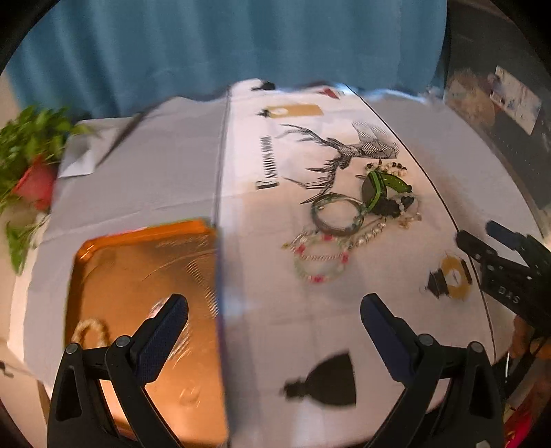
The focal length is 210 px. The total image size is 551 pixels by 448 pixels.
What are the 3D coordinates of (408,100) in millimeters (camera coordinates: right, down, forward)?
(373, -369, 413)

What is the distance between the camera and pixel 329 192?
0.255 meters

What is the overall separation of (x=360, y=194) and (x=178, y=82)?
0.508 m

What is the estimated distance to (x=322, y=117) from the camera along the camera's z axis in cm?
35.4

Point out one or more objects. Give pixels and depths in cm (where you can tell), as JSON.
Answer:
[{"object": "green watch", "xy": [382, 188], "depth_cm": 20.7}, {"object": "red pot", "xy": [31, 172]}, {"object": "beige bead bracelet", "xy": [91, 331]}, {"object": "green bangle", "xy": [335, 215]}, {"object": "orange tray", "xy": [137, 293], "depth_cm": 20.3}]

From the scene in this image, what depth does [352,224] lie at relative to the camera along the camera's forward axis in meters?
0.228

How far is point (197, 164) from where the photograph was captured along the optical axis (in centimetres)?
30.7

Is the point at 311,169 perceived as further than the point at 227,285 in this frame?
Yes

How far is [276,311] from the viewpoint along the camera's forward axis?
18.7cm

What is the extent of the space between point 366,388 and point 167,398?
189mm

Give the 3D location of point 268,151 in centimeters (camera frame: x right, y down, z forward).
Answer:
(-0.9, -12.5, 30.6)

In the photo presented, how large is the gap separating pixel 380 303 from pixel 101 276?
1.044 feet

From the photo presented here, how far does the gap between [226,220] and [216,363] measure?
156mm

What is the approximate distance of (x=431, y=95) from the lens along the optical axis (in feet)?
1.420

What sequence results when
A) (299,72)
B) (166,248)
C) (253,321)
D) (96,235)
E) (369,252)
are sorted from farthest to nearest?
1. (299,72)
2. (96,235)
3. (166,248)
4. (369,252)
5. (253,321)

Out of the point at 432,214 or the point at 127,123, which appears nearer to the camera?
the point at 432,214

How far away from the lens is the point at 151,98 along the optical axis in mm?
410

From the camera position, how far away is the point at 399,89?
0.420m
